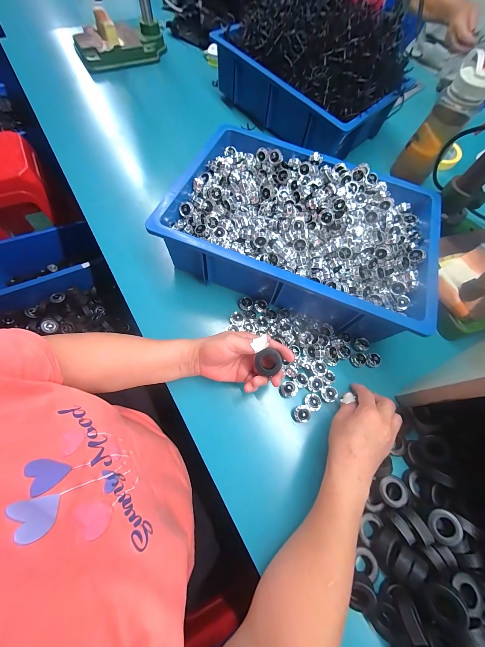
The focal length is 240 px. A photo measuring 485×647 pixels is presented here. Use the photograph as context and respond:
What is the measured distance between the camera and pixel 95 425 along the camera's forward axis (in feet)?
0.818

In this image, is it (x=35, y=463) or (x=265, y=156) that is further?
(x=265, y=156)

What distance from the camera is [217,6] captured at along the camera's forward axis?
0.889 m

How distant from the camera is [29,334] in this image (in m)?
0.296

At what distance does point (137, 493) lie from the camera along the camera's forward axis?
0.248 metres

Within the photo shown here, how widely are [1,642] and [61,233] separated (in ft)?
4.410

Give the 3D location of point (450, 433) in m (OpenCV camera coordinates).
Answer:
(0.325, 0.172, 0.371)

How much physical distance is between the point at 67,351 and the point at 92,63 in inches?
39.86

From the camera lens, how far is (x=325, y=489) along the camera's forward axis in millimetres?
288

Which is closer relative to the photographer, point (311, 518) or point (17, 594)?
point (17, 594)

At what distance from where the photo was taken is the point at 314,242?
0.404 metres

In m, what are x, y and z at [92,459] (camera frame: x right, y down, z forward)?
(-0.141, 0.128, 0.224)

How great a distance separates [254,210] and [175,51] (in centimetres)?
91.4

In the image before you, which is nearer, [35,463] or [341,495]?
[35,463]

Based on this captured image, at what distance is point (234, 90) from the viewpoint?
2.323 feet

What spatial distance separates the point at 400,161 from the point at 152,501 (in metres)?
0.917

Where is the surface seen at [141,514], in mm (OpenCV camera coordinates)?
(-98, 187, 233)

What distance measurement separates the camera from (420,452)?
357mm

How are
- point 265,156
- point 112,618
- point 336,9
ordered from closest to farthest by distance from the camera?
point 112,618 < point 265,156 < point 336,9

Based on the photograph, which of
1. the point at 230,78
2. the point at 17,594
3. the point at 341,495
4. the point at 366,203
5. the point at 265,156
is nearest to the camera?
the point at 17,594

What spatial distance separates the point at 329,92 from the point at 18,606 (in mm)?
893

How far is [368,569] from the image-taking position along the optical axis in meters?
0.300

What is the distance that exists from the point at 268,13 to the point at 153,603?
1091 mm
